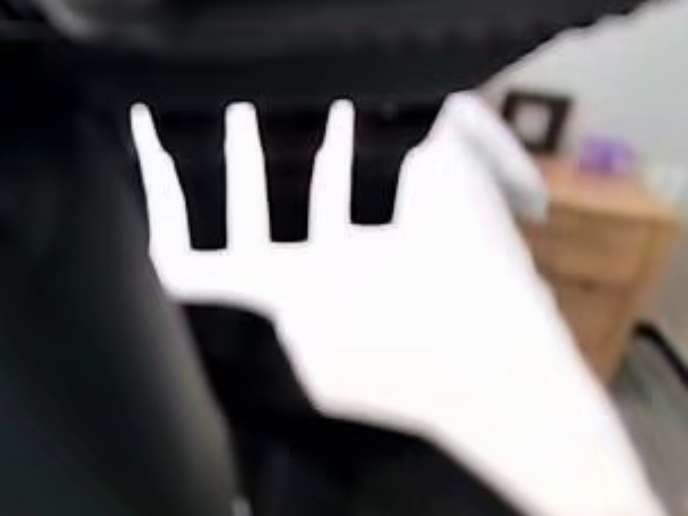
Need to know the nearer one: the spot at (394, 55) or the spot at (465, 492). The spot at (394, 55).
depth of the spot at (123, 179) Roughly 0.076 m.
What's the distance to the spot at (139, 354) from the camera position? Roughly 0.078 m.
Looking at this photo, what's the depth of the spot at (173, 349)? Roughly 0.085 m.
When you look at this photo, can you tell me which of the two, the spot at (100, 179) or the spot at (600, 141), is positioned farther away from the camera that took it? The spot at (600, 141).
